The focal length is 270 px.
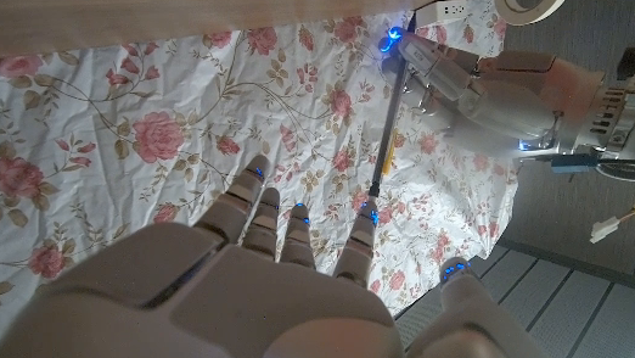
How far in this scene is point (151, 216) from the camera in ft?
1.680

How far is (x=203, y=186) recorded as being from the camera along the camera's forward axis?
1.828 feet

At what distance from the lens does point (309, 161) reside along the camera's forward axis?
2.116ft

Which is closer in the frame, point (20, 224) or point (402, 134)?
point (20, 224)

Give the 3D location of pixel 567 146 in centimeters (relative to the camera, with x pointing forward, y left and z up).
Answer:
(21.0, -19.9, 2.3)

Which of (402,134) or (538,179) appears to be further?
(538,179)

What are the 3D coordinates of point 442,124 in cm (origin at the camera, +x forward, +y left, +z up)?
(26.5, -12.2, 4.8)

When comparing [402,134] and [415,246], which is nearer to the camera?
[402,134]

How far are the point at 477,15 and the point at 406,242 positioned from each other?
27.07 inches

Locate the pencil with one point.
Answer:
[385, 133]

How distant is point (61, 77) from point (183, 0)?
24.1 cm

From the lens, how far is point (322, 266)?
0.696 meters

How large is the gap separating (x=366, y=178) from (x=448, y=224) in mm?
411

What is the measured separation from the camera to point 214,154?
55.9 cm

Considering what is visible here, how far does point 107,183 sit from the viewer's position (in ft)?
1.566

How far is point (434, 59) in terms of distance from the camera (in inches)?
7.99

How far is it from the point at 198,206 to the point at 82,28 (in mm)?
297

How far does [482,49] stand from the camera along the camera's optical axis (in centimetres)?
89.8
